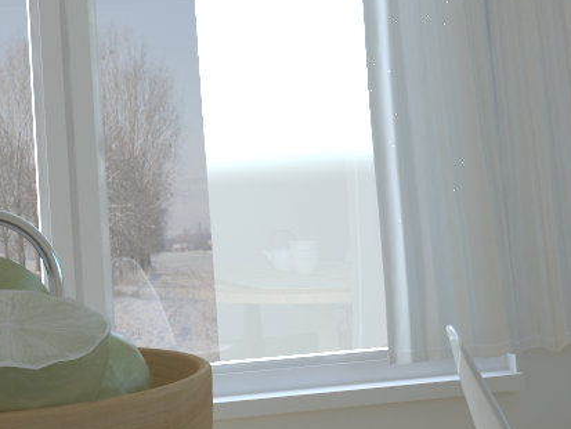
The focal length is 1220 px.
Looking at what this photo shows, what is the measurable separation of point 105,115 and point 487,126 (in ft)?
3.91

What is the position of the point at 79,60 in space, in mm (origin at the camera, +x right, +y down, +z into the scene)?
(-629, -470, 3701)

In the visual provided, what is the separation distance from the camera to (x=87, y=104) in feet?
12.2

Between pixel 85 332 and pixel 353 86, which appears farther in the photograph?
pixel 353 86

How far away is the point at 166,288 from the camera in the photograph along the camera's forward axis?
3822 mm

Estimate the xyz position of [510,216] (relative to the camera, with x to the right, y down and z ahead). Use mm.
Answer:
(695, -1, 3971)

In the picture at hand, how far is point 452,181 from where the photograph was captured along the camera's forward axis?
3887 millimetres

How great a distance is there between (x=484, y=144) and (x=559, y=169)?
0.92 feet

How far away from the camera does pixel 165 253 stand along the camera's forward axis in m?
3.82

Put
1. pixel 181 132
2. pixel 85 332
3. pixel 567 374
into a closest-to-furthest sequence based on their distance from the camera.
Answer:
1. pixel 85 332
2. pixel 181 132
3. pixel 567 374

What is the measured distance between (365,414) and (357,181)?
2.36 feet

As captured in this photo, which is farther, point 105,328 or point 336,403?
point 336,403

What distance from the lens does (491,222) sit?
153 inches

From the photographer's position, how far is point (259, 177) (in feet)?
12.8

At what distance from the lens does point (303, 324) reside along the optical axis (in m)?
3.96

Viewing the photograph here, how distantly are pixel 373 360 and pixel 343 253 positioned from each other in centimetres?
34

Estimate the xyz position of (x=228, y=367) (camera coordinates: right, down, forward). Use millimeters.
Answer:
(-179, 468, 3866)

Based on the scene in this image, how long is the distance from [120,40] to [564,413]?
6.00 feet

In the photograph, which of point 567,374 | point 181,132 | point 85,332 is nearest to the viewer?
point 85,332

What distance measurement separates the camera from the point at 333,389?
3.87 meters

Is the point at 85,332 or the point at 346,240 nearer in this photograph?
the point at 85,332

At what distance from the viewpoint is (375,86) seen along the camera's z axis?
391cm

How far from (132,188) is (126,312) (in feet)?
1.23
